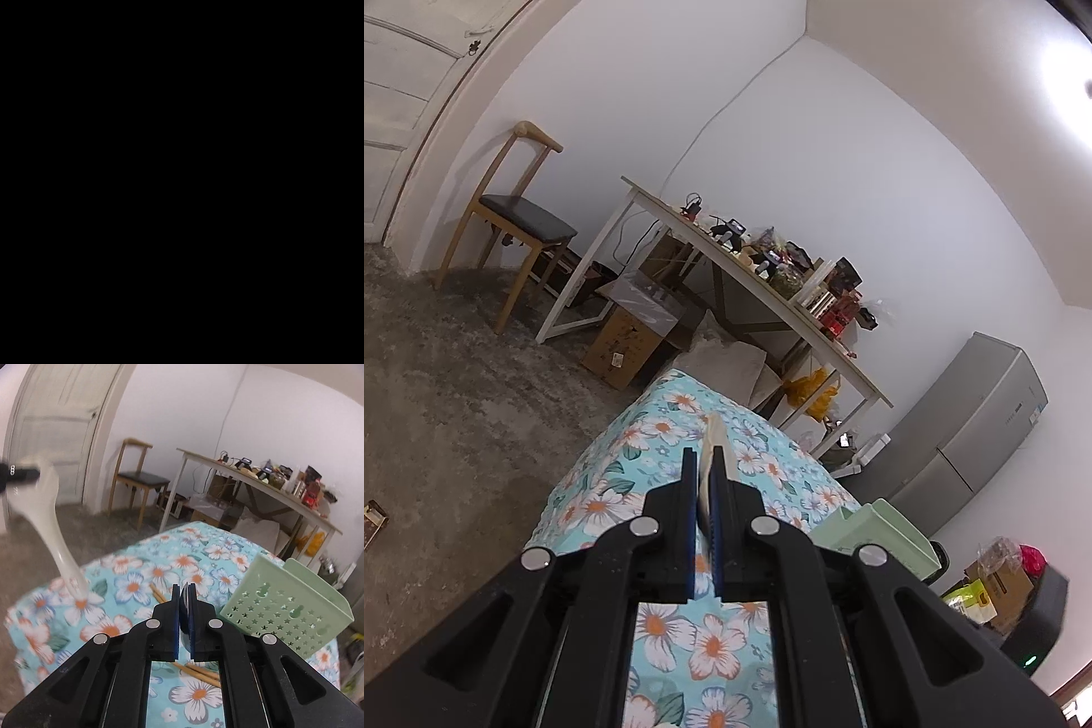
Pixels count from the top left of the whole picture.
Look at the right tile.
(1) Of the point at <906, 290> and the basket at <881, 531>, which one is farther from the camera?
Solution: Given the basket at <881, 531> and the point at <906, 290>, the farther one from the lens is the point at <906, 290>.
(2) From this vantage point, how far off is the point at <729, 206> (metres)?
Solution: Looking through the camera, the point at <729, 206> is about 2.246 metres away.
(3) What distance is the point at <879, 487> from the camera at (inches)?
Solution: From the viewpoint of this photo, the point at <879, 487> is 82.6 inches away.
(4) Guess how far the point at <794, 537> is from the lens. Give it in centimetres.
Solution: In this image, the depth of the point at <794, 537> is roughly 7.3 centimetres.
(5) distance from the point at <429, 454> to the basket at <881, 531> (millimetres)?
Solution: The actual distance between the point at <429, 454> and the basket at <881, 531> is close to 890 millimetres.
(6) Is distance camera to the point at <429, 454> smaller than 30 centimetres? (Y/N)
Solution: N
